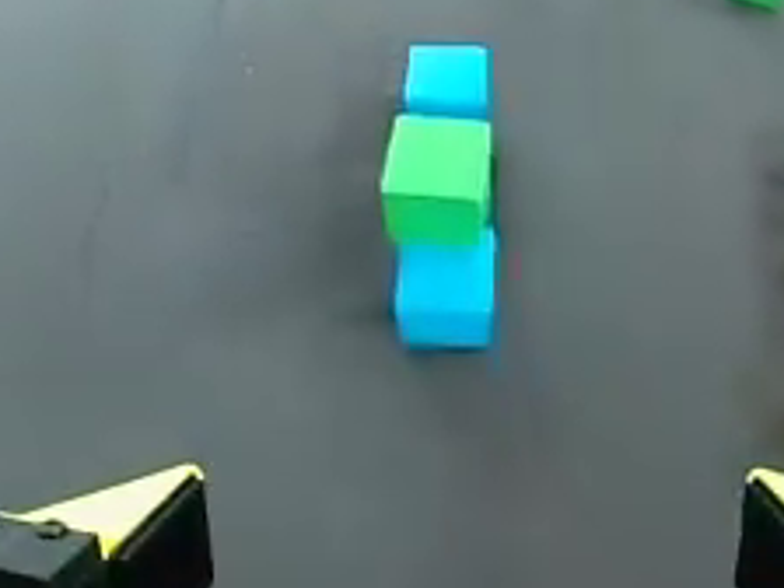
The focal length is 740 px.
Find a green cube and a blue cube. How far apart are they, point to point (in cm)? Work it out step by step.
Green cube: at (442, 159), depth ~ 21.8 cm
Blue cube: at (449, 281), depth ~ 22.8 cm
Offset across the image ~ 3.7 cm
Depth offset = 22.8 - 21.8 = 1.0 cm
Straight-line distance = sqrt(offset across the image**2 + depth offset**2) = sqrt(3.7**2 + 1.0**2) = 3.8 cm
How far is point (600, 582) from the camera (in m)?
0.206
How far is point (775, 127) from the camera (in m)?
0.303
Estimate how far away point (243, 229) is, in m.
0.275
